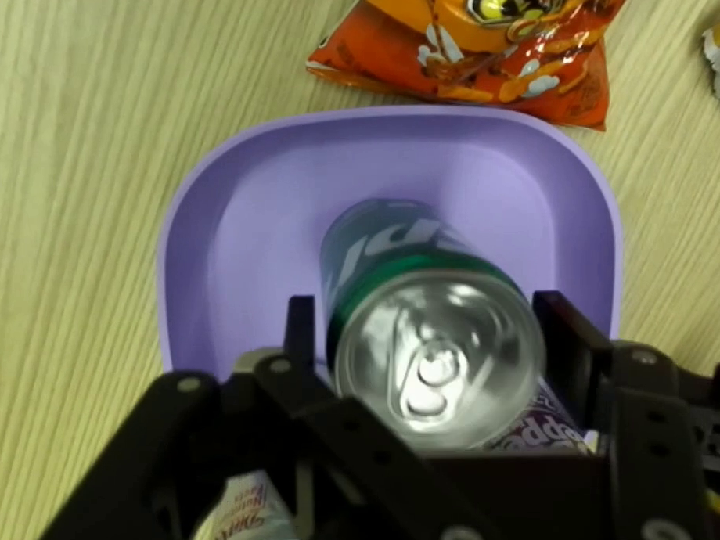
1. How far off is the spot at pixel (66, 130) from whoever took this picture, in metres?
0.226 metres.
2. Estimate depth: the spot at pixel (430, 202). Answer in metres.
0.246 metres.
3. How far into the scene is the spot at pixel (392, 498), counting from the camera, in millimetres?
77 millimetres.
